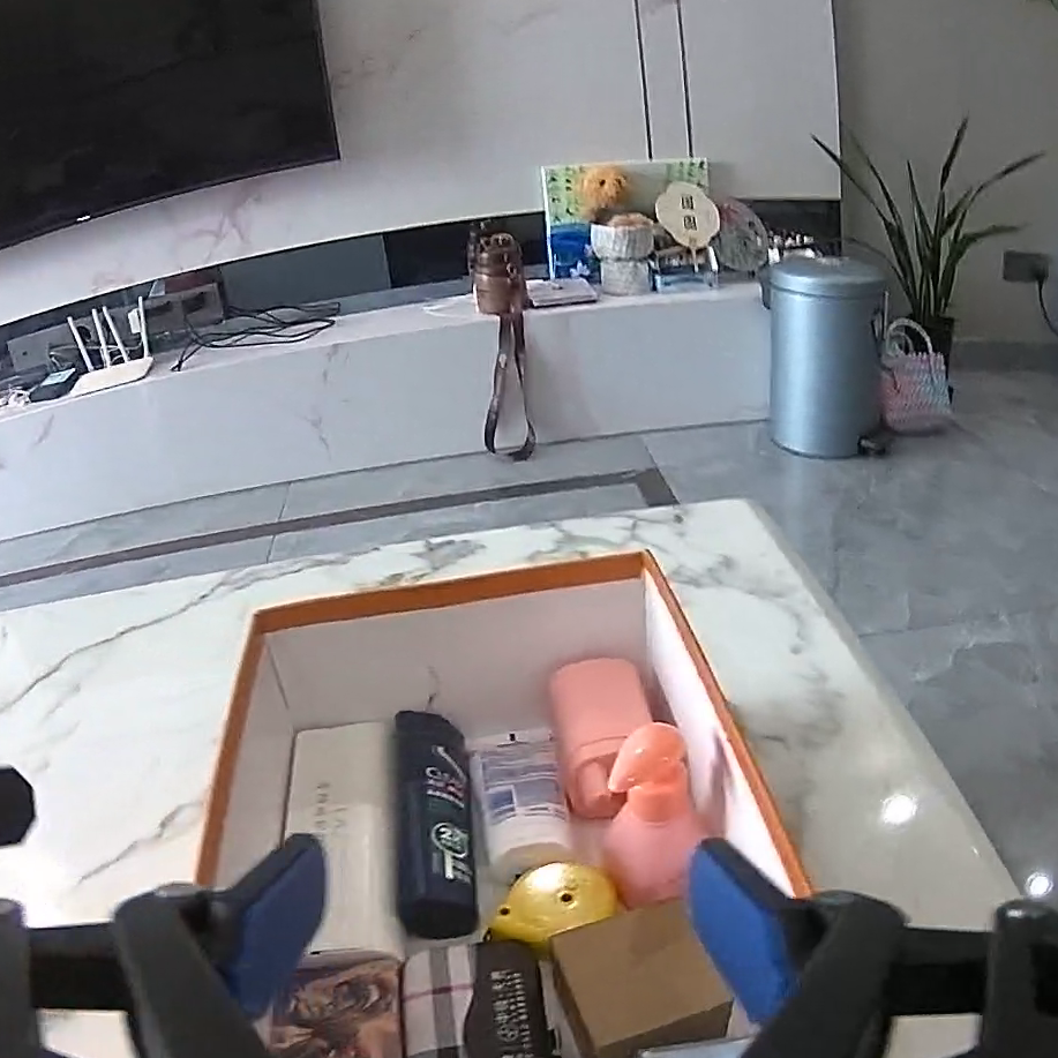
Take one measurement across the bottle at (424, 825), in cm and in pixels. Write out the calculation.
Real size: about 4.3 cm
Edge pixels: (388, 826), (475, 825)
Size in the image = sqrt((475 - 388)^2 + (826 - 825)^2) = 87 px
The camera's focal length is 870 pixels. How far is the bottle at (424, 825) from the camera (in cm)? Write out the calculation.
Depth = focal length * real size / size in the image = 870 * 4.3 / 87 = 43.0 cm
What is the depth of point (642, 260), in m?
1.778
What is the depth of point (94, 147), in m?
1.523
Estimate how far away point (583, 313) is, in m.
1.742
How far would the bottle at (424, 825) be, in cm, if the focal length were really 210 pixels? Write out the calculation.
Depth = focal length * real size / size in the image = 210 * 4.3 / 87 = 10.4 cm
